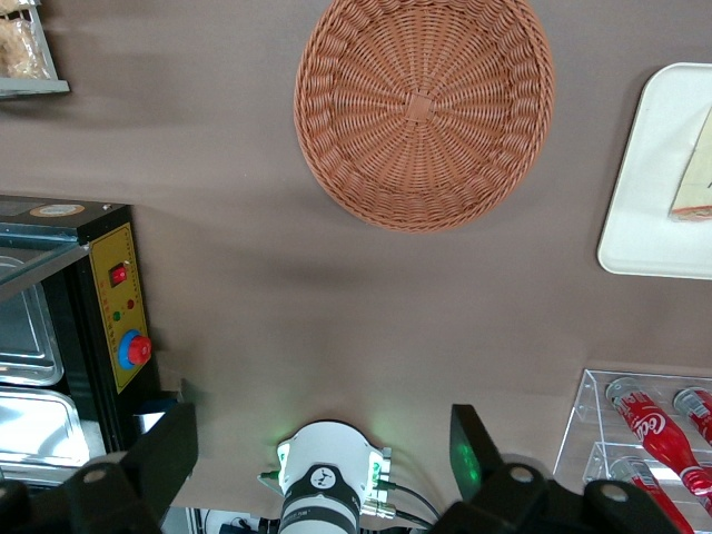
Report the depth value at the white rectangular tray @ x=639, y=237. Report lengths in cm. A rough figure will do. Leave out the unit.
58
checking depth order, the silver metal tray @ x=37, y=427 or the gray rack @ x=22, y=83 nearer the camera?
gray rack
